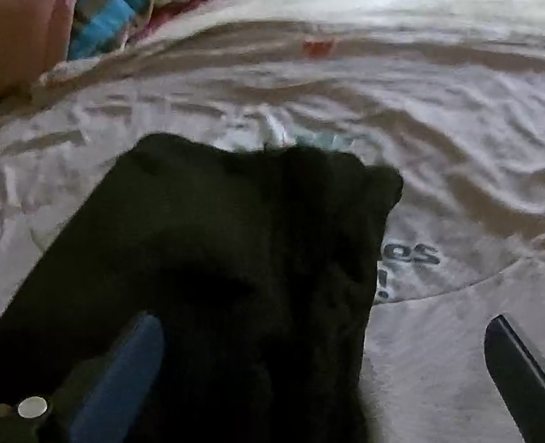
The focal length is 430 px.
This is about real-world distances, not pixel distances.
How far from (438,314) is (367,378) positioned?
0.202 feet

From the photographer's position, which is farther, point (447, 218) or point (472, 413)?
point (447, 218)

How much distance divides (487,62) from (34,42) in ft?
2.349

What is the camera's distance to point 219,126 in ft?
1.446

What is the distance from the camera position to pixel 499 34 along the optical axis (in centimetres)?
46.8

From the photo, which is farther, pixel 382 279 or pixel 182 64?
pixel 182 64

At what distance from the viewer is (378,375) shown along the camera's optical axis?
0.609 feet

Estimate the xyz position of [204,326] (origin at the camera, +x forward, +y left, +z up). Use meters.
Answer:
(0.168, 0.028, -0.042)

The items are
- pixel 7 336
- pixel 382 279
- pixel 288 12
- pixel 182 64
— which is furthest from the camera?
pixel 288 12

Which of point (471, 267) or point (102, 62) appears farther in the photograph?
point (102, 62)

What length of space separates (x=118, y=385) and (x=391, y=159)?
0.281m

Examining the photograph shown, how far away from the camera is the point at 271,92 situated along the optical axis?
1.526 ft

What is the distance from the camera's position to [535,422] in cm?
7.3

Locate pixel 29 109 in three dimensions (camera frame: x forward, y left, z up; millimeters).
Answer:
(642, 432, 188)

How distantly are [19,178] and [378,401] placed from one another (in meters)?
0.478

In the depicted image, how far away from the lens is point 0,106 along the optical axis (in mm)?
672

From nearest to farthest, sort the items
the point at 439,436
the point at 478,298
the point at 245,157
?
the point at 439,436 → the point at 478,298 → the point at 245,157

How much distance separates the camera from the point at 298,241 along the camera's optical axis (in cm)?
21.8

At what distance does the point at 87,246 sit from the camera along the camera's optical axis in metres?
0.236

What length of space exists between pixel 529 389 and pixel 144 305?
15.9 centimetres

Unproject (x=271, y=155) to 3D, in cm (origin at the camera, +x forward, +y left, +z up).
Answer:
(28.5, 0.1, 4.4)

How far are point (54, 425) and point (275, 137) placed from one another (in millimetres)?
342

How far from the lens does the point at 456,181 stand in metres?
0.284
